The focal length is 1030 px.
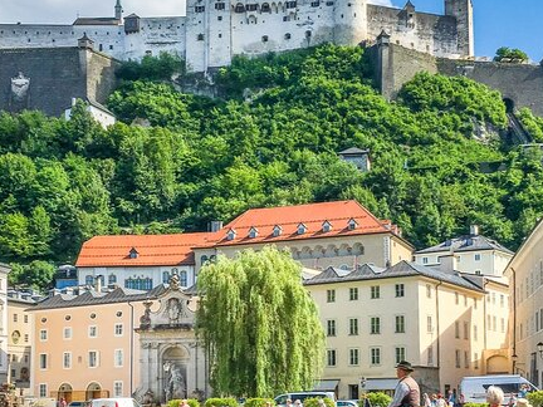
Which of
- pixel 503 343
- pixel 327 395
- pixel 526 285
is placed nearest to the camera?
pixel 327 395

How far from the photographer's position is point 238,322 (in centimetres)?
4729

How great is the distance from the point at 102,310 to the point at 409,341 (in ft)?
71.4

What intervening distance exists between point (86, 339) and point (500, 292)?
30.4m

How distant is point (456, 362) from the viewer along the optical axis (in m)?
63.6

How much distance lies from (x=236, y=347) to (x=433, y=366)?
1751 cm

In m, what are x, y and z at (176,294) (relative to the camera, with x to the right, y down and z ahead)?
(-5.78, 5.55, 62.25)

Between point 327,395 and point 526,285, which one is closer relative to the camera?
point 327,395

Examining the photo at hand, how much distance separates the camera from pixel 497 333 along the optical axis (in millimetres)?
73193

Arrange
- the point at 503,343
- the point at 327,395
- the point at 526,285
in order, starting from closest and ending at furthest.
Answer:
the point at 327,395, the point at 526,285, the point at 503,343

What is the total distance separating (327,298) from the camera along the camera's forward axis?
64.3m

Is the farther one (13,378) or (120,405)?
(13,378)

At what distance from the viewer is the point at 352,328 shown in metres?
62.6

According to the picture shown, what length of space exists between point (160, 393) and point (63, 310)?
13840mm

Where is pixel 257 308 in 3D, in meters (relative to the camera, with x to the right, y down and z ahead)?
(-0.67, 4.89, 47.68)

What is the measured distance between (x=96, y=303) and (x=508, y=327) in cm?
3003

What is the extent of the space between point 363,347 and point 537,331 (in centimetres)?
1172

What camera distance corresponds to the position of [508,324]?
7581cm

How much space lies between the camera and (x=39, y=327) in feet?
237

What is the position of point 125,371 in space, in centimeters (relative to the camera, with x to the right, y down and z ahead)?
(-966, 1107, 6718)

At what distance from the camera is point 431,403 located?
3639 centimetres

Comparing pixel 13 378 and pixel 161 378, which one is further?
pixel 13 378

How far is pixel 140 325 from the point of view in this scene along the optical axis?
2495 inches
